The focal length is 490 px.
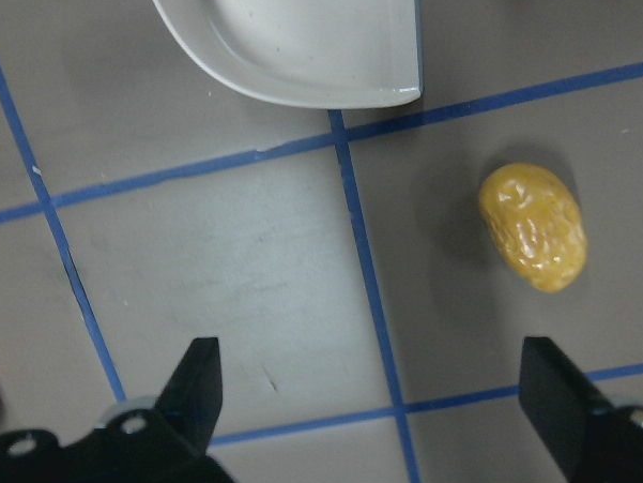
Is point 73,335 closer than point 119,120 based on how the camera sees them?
No

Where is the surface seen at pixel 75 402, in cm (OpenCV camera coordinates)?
(-21.2, 13.9, 43.2)

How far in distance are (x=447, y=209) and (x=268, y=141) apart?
14.5 centimetres

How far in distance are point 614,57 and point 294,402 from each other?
1.176ft

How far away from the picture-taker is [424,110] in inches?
14.20

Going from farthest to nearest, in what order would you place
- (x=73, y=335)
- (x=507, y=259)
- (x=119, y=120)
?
(x=73, y=335)
(x=119, y=120)
(x=507, y=259)

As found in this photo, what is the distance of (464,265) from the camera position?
0.383 metres

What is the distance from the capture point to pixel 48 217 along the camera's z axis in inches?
15.64

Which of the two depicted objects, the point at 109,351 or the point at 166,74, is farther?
the point at 109,351

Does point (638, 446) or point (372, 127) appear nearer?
point (638, 446)

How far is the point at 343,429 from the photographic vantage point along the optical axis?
421mm

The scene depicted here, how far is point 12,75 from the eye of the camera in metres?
0.375

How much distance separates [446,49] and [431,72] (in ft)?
0.060

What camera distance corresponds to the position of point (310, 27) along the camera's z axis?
1.132ft

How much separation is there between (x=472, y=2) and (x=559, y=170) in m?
0.136

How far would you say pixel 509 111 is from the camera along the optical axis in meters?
0.357

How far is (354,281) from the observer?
0.392 metres

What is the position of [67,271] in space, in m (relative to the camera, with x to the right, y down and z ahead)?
(-0.206, 0.024, 0.406)

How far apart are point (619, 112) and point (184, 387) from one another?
0.367m

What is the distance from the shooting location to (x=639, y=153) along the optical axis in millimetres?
357

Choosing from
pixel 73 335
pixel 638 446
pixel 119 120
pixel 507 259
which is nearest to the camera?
pixel 638 446

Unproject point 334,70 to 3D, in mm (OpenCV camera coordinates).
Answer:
(9, -122, 350)
